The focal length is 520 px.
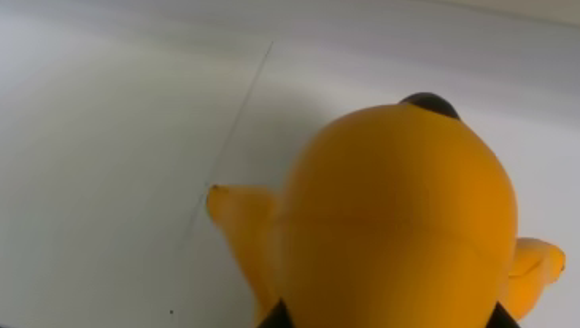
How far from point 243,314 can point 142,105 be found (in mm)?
106

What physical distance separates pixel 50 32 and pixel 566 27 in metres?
0.253

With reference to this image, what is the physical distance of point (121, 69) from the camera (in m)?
0.250

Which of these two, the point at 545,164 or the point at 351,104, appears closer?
the point at 545,164

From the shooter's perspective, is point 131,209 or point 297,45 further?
point 297,45

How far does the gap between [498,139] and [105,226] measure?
0.528 feet

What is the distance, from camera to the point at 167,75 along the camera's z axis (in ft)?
0.803

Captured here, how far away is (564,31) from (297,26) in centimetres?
13.0

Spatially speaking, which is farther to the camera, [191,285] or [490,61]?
[490,61]

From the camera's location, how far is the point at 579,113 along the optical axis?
0.208 m

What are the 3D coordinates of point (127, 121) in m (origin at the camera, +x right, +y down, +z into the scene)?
(-0.069, -0.019, 0.234)

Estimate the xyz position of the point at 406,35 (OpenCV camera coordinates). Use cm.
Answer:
(5.6, -6.1, 24.0)

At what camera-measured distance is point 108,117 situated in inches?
9.32

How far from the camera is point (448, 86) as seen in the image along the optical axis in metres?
0.223

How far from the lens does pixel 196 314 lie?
8.4 centimetres

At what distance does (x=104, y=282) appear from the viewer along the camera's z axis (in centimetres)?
19.8

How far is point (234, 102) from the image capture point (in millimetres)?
233
